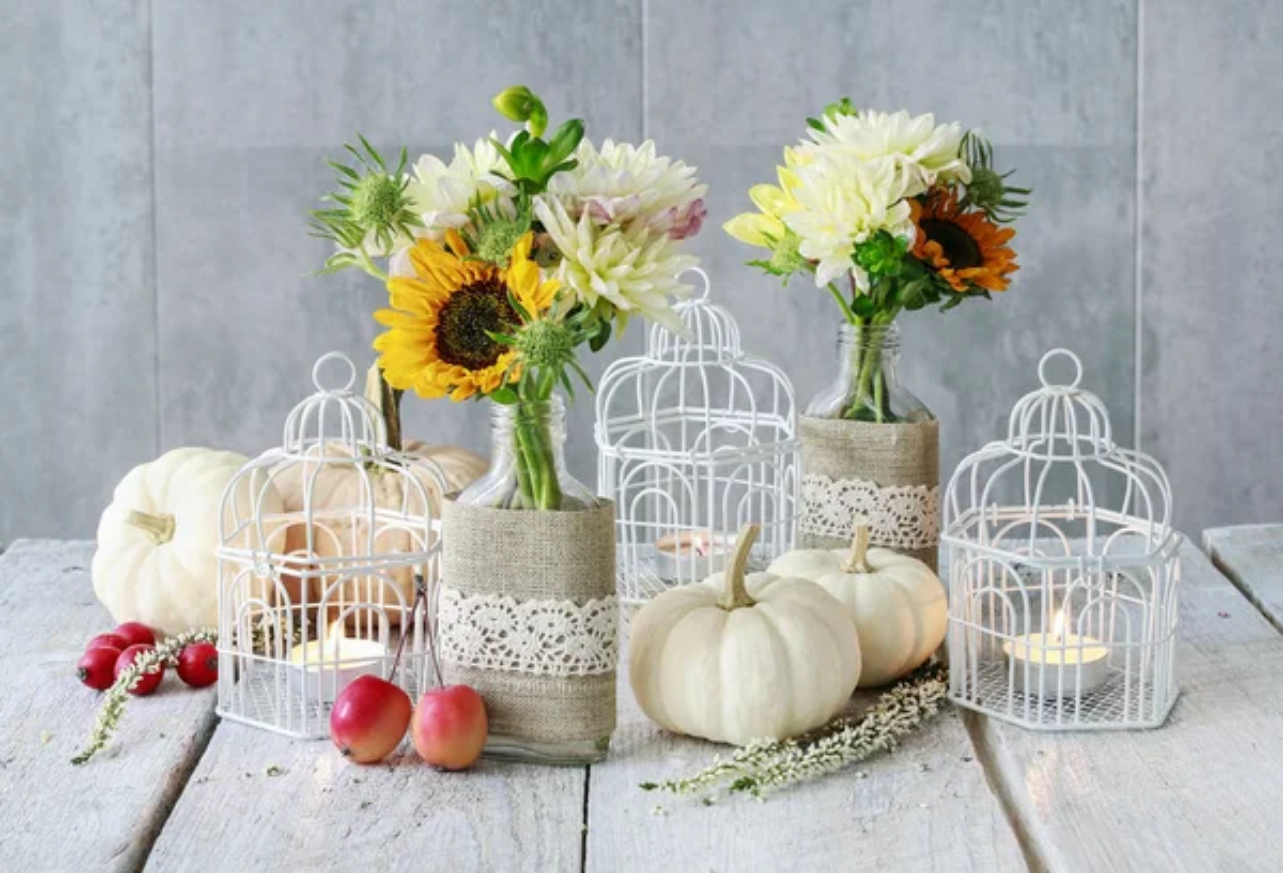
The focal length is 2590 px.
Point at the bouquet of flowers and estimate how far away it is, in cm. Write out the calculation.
Pixel: (514, 262)
Edges: (326, 270), (702, 210)
Span in the image = sqrt((702 - 326)^2 + (270 - 210)^2) = 381 px
True span ≈ 13.7 cm
Distance from the camera = focal length * true span / span in the image = 2590 * 13.7 / 381 = 93.1 cm
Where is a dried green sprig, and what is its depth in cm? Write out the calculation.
Pixel: (820, 743)
Edges: (646, 790), (948, 687)
Span in the image = sqrt((948 - 646)^2 + (790 - 687)^2) = 319 px
True span ≈ 11.8 cm
Distance from the camera = focal length * true span / span in the image = 2590 * 11.8 / 319 = 95.8 cm
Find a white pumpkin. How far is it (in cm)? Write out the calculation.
Pixel: (743, 655)
Edges: (629, 660), (858, 649)
Span in the image = sqrt((858 - 629)^2 + (660 - 649)^2) = 229 px
True span ≈ 8.5 cm
Distance from the camera = focal length * true span / span in the image = 2590 * 8.5 / 229 = 96.1 cm
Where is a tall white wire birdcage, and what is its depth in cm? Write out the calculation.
Pixel: (326, 563)
Edges: (291, 734), (351, 362)
Span in the image = sqrt((351 - 291)^2 + (734 - 362)^2) = 377 px
True span ≈ 15.5 cm
Distance from the camera = focal length * true span / span in the image = 2590 * 15.5 / 377 = 106.5 cm
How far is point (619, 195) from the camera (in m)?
0.938
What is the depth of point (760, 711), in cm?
95.9
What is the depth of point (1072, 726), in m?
0.992
